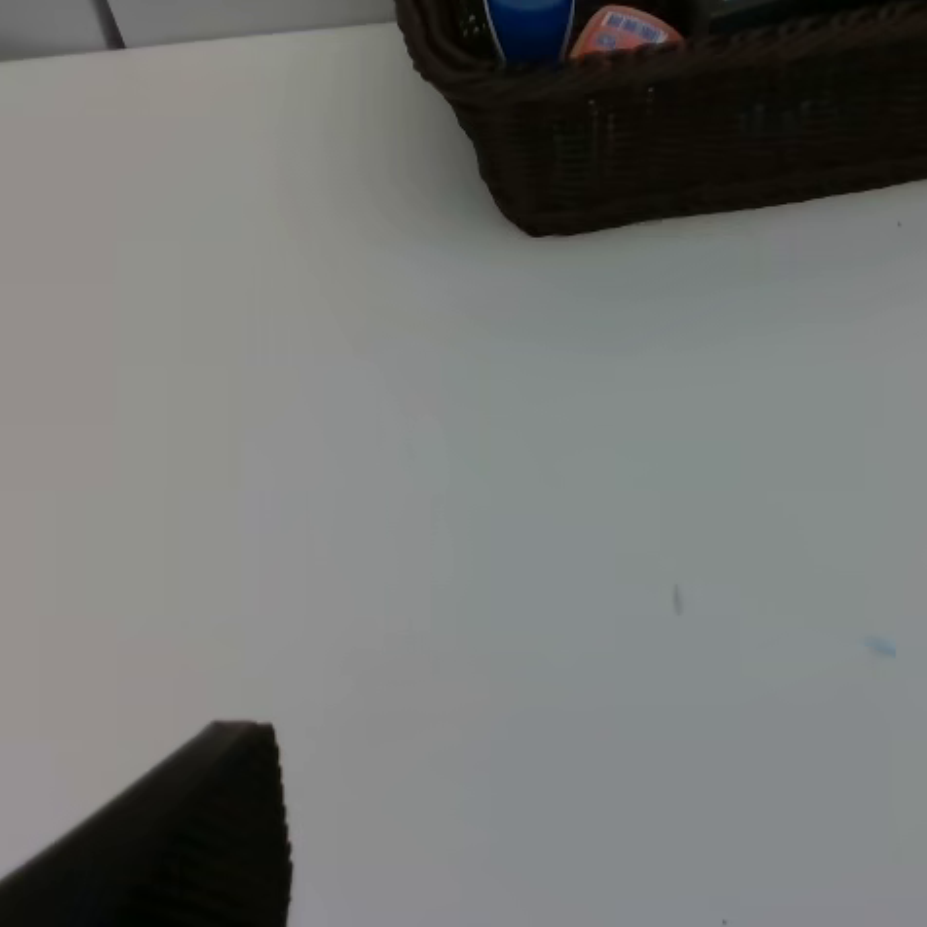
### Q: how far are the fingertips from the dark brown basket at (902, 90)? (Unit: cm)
39.6 cm.

